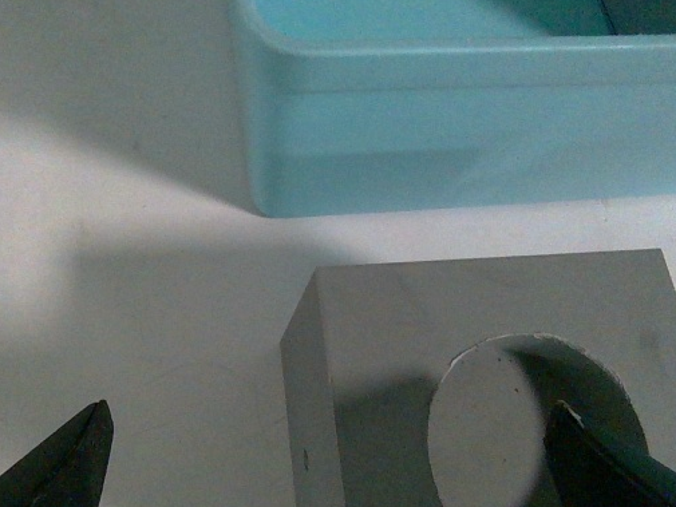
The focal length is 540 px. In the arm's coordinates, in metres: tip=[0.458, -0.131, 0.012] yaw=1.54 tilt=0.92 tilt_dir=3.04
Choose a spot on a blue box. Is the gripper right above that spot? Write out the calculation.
Blue box: pixel (414, 87)
Going straight down, the gripper lands at: (263, 457)
Offset right in the picture ≈ 0.023 m
Offset up in the picture ≈ 0.076 m
Picture right, in the arm's axes = (cos(yaw), sin(yaw)) = (cos(1.54), sin(1.54)) = (0.031, 1.000)
Picture up, in the arm's axes = (-sin(yaw), cos(yaw)) = (-1.000, 0.031)
Move = offset right × picture right + offset up × picture up = 0.023 × (0.031, 1.000) + 0.076 × (-1.000, 0.031) = (-0.075, 0.025) m
Target = tip + move = (0.458, -0.131) + (-0.075, 0.025) = (0.383, -0.106) m
Length of the move = √((-0.075)² + 0.025²) = 0.079 m
Lined up (within 0.02 m)? 0.079 ≥ 0.02, so no
